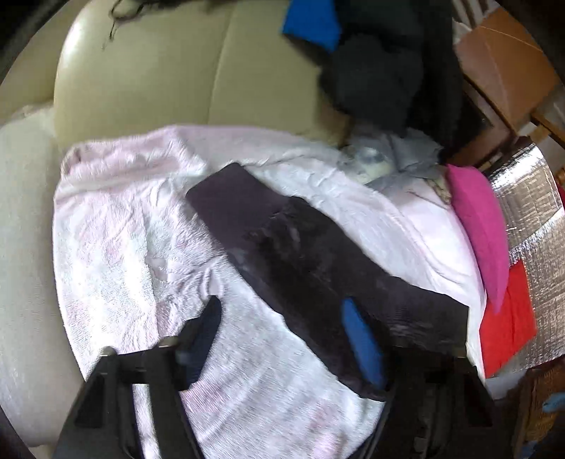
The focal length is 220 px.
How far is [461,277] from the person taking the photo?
0.388 m

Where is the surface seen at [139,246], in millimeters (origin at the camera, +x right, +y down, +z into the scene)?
(-122, 5, 156)

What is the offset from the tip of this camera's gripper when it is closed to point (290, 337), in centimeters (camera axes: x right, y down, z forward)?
(0.8, 5.1, 4.9)

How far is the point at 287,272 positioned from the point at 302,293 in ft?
0.072

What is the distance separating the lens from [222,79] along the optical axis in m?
0.191

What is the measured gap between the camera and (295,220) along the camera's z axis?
0.697 feet

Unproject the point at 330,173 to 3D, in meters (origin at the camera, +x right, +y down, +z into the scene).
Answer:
(0.078, -0.107, 0.326)

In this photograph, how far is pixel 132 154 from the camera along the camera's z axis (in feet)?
0.559

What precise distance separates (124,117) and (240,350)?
0.259 metres

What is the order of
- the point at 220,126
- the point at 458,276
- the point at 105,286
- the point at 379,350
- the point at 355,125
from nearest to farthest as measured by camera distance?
the point at 379,350, the point at 105,286, the point at 220,126, the point at 355,125, the point at 458,276

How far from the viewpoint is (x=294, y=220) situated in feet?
0.692

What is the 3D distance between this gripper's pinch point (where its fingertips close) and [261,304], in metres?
0.058

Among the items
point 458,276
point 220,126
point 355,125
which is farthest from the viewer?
point 458,276

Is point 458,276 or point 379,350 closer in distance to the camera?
point 379,350

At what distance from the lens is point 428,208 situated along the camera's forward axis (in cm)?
42.4

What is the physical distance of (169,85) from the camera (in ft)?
0.535

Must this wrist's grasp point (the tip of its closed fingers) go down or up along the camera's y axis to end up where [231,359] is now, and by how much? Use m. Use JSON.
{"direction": "down", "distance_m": 0.059}

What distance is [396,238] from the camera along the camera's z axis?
13.91 inches

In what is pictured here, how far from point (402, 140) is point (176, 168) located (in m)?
0.367

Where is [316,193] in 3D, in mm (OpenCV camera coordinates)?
(49, -66, 292)

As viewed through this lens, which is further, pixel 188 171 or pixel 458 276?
pixel 458 276

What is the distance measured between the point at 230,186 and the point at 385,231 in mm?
270

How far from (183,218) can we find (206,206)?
2.4cm

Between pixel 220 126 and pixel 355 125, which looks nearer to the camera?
pixel 220 126

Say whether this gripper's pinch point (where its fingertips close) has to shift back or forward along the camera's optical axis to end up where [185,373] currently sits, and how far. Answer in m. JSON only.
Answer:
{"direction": "back", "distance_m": 0.068}

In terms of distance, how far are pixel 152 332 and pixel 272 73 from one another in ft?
1.004

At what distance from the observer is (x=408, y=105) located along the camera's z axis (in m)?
0.250
